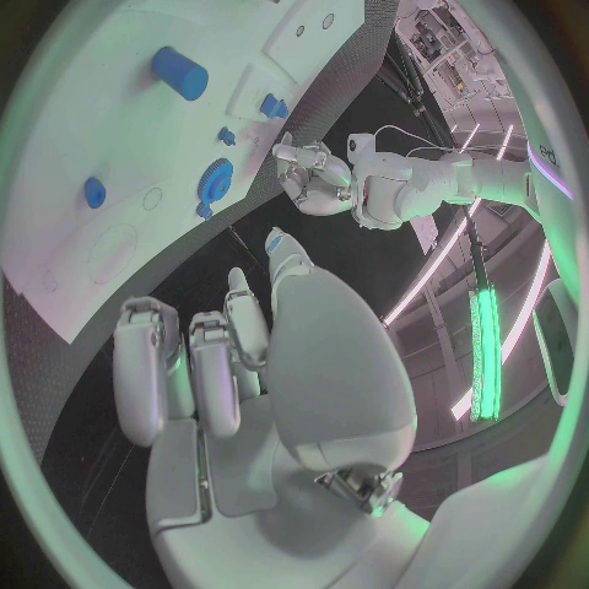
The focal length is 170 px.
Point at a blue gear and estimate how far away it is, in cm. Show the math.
Pixel: (215, 183)
Edge pixels: (205, 202), (226, 160)
Span in the image = √((226 − 205)² + (202 − 160)²) = 47 px
Real span ≈ 5.7 cm
Depth = focal length × real span ÷ span in the image = 170 × 5.7 ÷ 47 = 20.6 cm
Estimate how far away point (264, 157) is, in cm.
30.2
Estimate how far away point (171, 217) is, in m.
0.18
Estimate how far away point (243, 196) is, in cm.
36.3
